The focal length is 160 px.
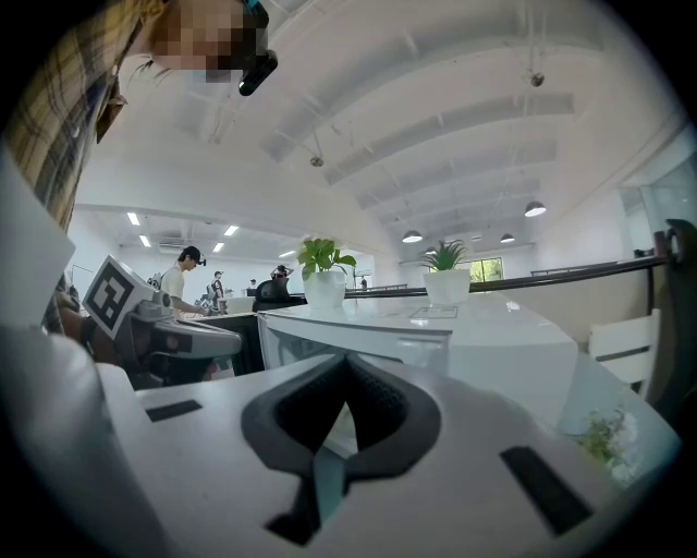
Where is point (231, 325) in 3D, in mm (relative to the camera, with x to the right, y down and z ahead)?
(-223, 94, 265)

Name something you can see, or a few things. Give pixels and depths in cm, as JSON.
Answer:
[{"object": "microwave", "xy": [369, 327], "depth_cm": 15.7}]

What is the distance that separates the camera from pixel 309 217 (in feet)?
12.011

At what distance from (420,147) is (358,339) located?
150.90 inches

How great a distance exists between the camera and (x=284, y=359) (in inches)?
13.03

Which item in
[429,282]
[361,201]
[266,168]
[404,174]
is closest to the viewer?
[429,282]

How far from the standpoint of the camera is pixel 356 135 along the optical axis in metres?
2.474

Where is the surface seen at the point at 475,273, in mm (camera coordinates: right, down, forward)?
(4052, -86, 4534)

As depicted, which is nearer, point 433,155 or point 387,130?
point 387,130

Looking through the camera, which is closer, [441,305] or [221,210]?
[441,305]

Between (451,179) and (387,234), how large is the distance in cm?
275.9

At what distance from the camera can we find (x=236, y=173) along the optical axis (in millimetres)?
2298

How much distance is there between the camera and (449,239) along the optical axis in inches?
188.07

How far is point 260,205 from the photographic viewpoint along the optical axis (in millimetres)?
2771

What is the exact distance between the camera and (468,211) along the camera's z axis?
3.807 m

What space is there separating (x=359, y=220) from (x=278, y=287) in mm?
4329

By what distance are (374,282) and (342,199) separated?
278.8 cm

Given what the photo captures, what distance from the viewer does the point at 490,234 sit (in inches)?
156.40
